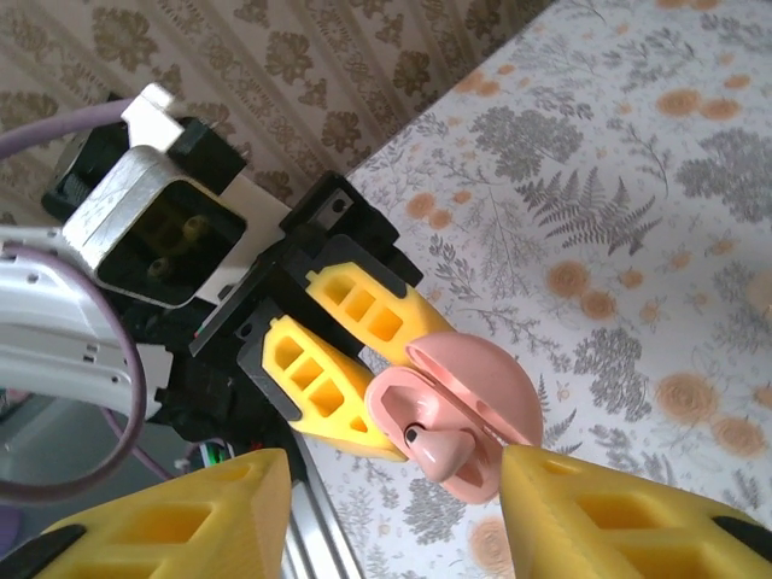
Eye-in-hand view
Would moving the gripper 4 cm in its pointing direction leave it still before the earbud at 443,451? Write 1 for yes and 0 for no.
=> 0
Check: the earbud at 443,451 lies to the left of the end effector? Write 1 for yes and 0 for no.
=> 0
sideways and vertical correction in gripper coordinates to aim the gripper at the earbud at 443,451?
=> 1.4 cm to the right, 2.3 cm down
